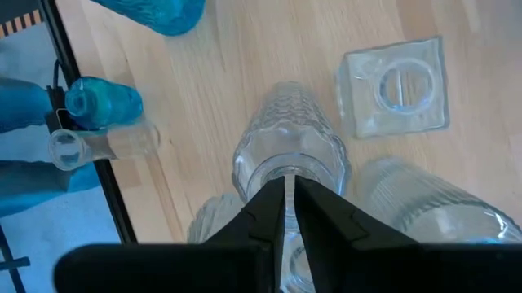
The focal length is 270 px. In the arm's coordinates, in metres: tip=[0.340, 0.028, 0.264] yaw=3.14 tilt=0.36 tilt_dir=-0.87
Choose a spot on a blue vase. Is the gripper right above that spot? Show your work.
Blue vase: pixel (103, 104)
Going straight down, the gripper lands at: (285, 189)
Offset right in the picture: about -0.269 m
Offset up in the picture: about 0.052 m
Picture right, in the arm's axes = (cos(yaw), sin(yaw)) = (cos(3.14), sin(3.14)) = (-1.000, 0.002)
Picture up, in the arm's axes = (-sin(yaw), cos(yaw)) = (-0.002, -1.000)
Move = offset right * picture right + offset up * picture up = -0.269 * (-1.000, 0.002) + 0.052 * (-0.002, -1.000) = (0.269, -0.053) m
New position = tip + move = (0.340, 0.028) + (0.269, -0.053) = (0.609, -0.025) m
Distance to move = sqrt(0.269^2 + (-0.053)^2) = 0.274 m
Lined up (within 0.02 m)? 0.274 >= 0.02, so no
